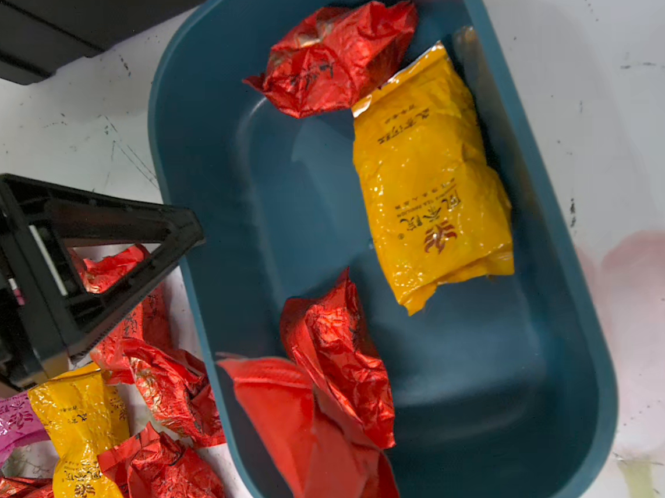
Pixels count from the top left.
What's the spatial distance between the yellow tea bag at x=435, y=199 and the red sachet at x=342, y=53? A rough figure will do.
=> 3in
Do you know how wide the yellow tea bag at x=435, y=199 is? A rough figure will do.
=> 2in
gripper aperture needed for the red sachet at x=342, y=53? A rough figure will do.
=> 2in
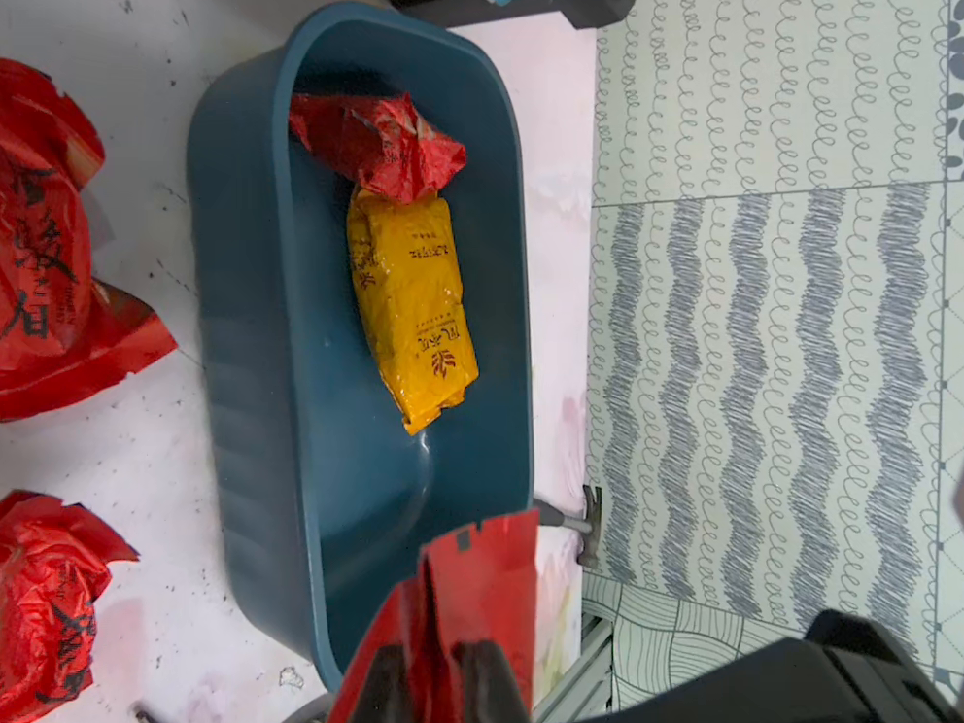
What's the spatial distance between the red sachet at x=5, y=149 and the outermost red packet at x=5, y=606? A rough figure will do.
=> 4in
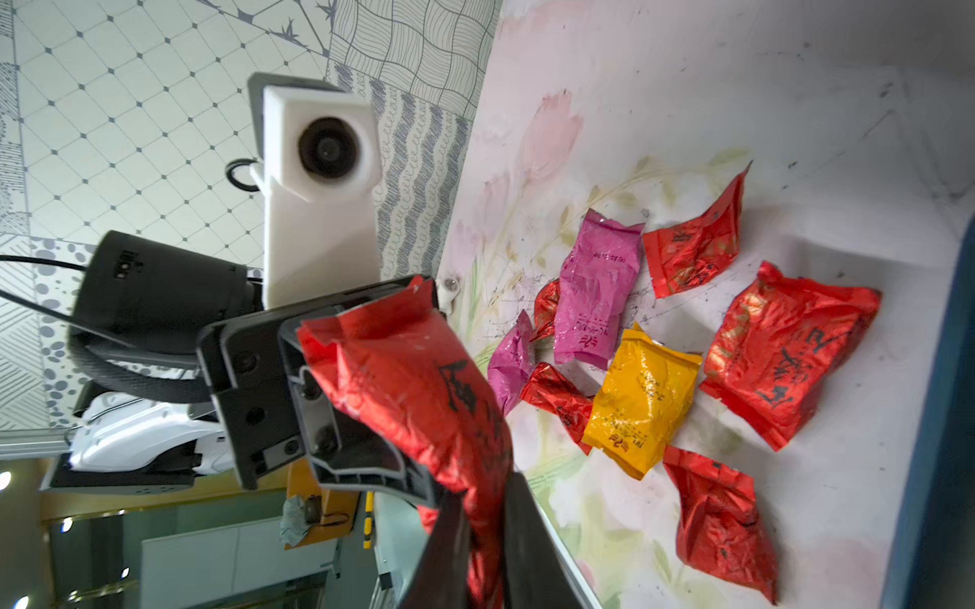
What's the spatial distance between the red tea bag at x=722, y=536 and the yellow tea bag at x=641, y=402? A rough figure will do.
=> 3in
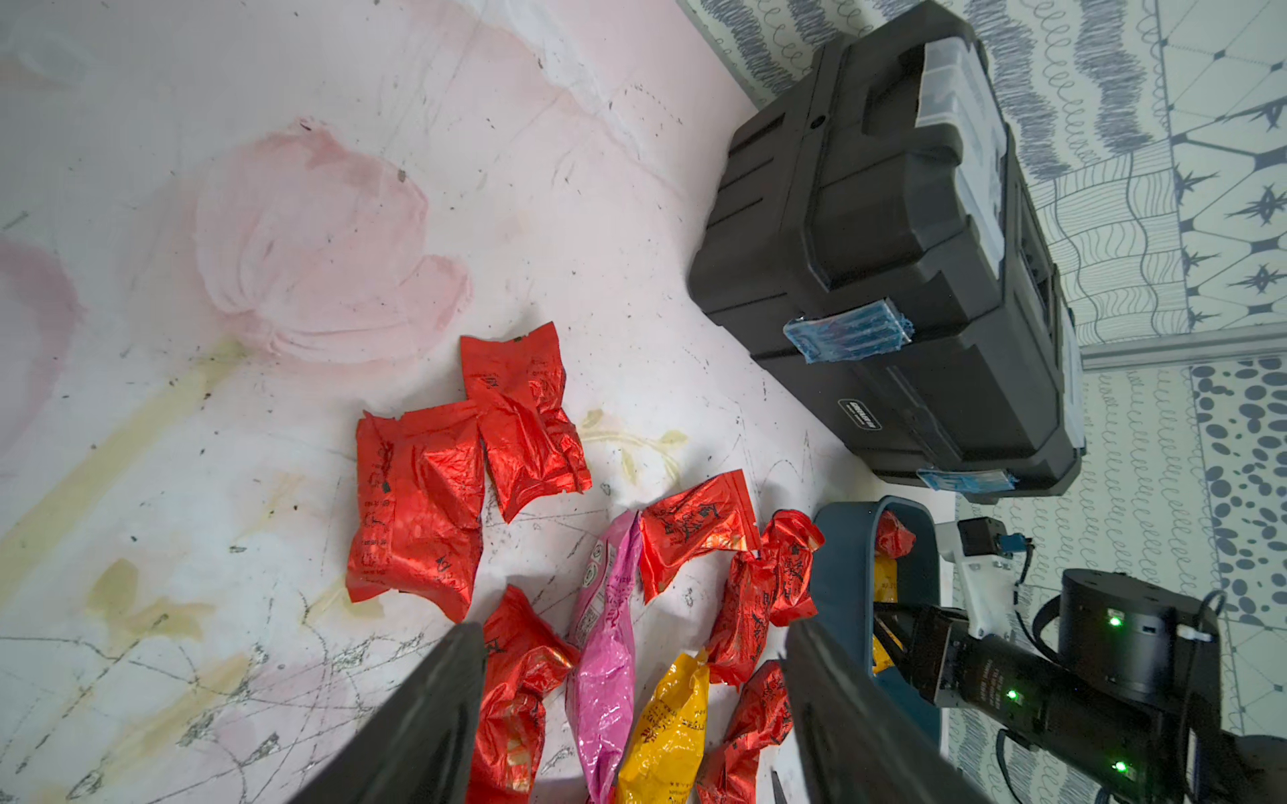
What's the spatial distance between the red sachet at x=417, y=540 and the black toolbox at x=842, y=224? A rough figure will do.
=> 11in
